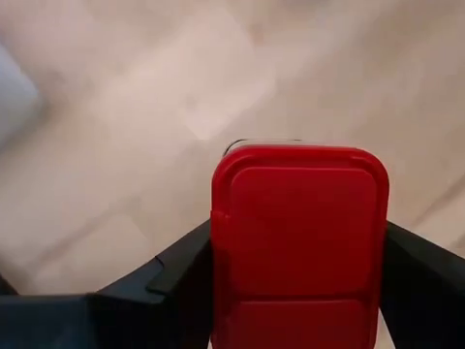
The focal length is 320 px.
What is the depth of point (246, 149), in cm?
8.4
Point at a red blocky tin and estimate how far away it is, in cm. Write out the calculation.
Position in the image: (299, 211)
Edge pixels: (212, 246), (382, 246)
Apparent size = 382 - 212 = 170 px
Physical size ≈ 4.6 cm
Distance from the camera = focal length × physical size / apparent size = 320 × 4.6 / 170 = 8.7 cm
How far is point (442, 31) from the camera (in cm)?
31.8
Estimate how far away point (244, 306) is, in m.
0.09
